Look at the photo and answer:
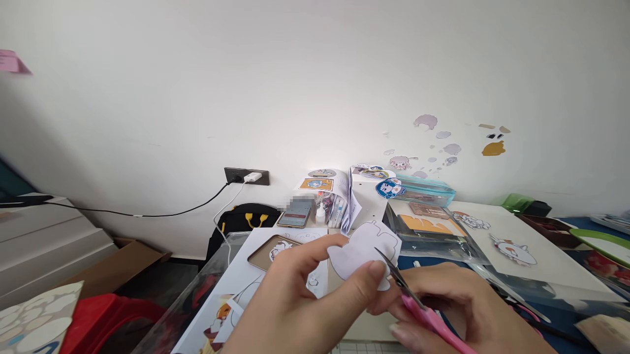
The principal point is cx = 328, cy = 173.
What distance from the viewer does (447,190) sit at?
0.51 m

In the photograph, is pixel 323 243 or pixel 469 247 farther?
pixel 469 247

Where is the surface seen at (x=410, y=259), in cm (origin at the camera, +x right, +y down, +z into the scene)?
(19.4, 26.8, 36.8)

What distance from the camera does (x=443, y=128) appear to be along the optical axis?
0.49 meters

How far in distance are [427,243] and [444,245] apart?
0.134 ft

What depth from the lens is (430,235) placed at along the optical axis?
15.02 inches

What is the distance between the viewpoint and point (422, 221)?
0.42m

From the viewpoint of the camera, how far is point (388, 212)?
478 millimetres

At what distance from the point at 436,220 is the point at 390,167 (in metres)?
0.25

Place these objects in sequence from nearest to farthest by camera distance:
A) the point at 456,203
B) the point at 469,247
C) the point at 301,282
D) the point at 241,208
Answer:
1. the point at 301,282
2. the point at 469,247
3. the point at 456,203
4. the point at 241,208

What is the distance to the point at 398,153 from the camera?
0.54 m

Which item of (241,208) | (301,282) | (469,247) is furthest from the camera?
(241,208)

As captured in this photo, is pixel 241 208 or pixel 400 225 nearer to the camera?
pixel 400 225

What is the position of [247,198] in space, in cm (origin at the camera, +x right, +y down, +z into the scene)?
(-36.3, 13.9, 69.3)

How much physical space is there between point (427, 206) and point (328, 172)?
1.124 feet

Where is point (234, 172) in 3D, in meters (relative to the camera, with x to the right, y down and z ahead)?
(-0.378, -0.012, 0.627)

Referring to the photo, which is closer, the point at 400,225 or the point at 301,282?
the point at 301,282

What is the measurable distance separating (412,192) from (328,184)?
0.29 m

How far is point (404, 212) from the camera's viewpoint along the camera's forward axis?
454 mm

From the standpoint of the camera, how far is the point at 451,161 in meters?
0.55

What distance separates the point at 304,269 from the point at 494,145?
0.72m

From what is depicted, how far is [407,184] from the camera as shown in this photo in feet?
1.69

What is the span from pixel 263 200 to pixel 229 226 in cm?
19.4
